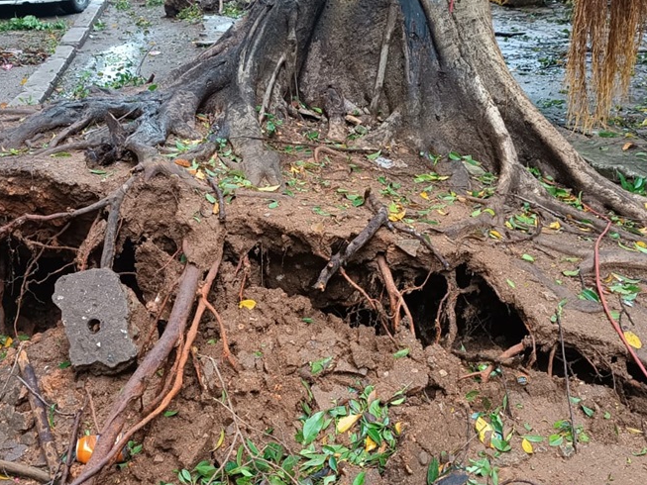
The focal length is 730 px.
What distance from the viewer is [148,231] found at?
3.47m

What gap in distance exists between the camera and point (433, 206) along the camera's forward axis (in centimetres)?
384

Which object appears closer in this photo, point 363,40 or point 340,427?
point 340,427

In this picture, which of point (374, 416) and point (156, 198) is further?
point (156, 198)

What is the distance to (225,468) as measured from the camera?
2.64 m

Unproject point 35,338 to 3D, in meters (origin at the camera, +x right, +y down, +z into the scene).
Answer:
(-1.35, 0.45, 3.32)

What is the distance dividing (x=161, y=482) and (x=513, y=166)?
2618mm

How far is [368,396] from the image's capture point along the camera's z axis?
3004mm

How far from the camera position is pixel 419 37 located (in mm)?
4530

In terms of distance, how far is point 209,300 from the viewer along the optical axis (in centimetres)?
323

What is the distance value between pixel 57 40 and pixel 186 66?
201 inches

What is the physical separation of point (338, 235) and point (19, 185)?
1.65 metres

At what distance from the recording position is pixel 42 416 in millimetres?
2851

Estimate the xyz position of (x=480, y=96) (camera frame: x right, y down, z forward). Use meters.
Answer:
(0.91, -0.84, 4.41)

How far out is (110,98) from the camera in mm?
4698

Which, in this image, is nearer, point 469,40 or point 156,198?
point 156,198

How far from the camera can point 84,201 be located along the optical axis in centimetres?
366

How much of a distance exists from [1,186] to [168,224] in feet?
3.09

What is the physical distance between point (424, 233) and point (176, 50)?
643 cm

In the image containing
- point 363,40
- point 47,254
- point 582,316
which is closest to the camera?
point 582,316

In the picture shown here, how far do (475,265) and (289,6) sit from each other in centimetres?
208

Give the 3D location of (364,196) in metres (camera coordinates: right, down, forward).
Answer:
(0.20, -0.23, 3.80)

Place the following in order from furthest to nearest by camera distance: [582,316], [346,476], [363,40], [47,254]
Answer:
[363,40]
[47,254]
[582,316]
[346,476]
